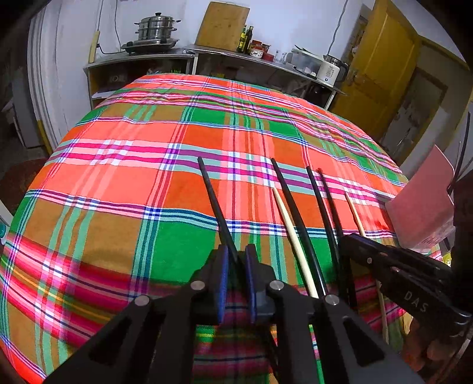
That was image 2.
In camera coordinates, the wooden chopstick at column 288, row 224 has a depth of 14.9 centimetres.
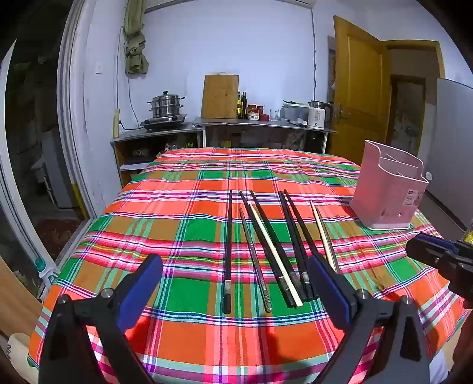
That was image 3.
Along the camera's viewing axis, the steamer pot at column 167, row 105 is 120.0 centimetres out.
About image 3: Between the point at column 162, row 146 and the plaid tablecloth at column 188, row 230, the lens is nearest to the plaid tablecloth at column 188, row 230.
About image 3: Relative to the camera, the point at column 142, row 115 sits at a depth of 146.7 centimetres.
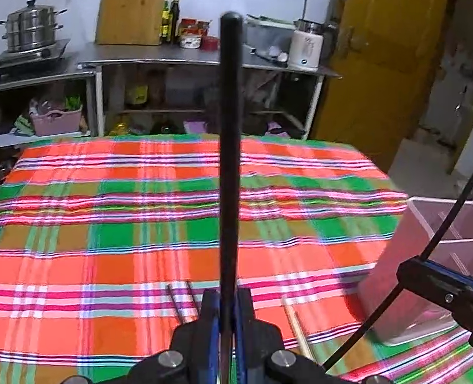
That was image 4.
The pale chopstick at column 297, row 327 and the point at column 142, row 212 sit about 24.3 centimetres from each other.
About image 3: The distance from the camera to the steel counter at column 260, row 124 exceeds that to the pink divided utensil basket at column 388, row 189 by 102.6 centimetres.
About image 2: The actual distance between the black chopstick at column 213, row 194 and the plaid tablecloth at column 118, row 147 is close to 12.0 centimetres.
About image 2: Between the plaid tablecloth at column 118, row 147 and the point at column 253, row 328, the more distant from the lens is the plaid tablecloth at column 118, row 147.
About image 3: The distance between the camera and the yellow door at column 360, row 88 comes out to 115.1 centimetres.
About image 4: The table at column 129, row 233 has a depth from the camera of 36.1 centimetres.
